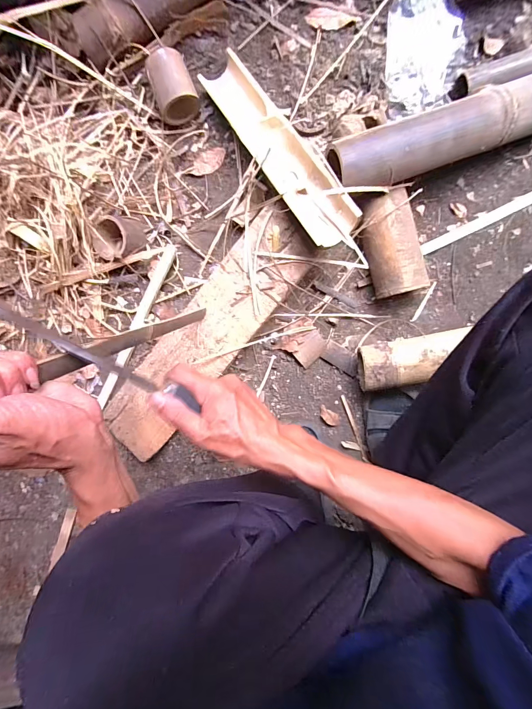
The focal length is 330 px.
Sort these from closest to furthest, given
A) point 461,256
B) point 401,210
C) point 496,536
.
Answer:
point 496,536 → point 401,210 → point 461,256

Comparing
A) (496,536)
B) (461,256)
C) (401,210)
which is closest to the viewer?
(496,536)

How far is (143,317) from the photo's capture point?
607 millimetres

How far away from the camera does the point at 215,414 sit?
314 millimetres

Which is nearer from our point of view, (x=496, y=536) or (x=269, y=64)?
(x=496, y=536)

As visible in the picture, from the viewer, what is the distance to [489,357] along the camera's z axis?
1.053 feet

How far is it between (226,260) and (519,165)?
1.684 ft

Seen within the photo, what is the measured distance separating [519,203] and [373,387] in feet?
1.308

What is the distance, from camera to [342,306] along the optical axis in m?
0.603

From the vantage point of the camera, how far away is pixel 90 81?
576mm

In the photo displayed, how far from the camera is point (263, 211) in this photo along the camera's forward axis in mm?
545

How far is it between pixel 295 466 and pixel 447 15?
731 millimetres

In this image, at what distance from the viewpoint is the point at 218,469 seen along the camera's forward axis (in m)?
0.638

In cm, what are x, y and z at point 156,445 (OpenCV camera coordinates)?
(-20.0, 16.8, 61.1)

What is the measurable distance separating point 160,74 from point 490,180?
566 mm

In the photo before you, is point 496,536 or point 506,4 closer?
point 496,536

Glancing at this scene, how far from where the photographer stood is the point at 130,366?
0.624 metres

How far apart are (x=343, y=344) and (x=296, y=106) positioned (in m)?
0.418

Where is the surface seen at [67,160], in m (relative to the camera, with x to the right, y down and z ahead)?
(-0.335, -0.327, 0.564)

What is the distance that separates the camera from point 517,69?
499 millimetres

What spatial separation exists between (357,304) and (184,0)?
0.566 m

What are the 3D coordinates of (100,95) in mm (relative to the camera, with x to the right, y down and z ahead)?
(-288, -451, 583)
